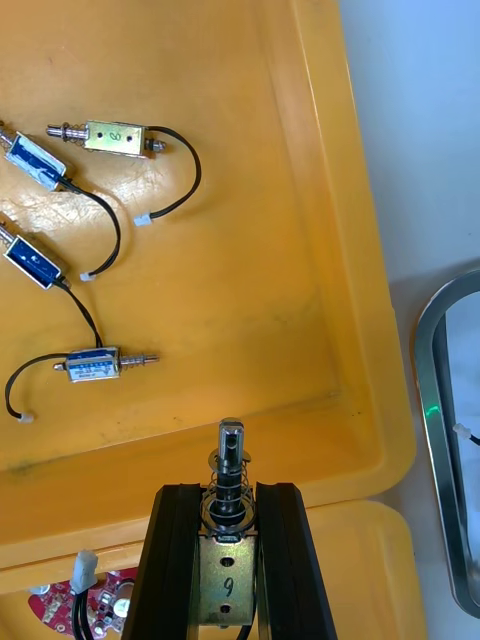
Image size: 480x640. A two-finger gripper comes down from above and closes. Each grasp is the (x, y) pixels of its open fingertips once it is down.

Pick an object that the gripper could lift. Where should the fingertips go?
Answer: [[81, 97], [196, 215]]

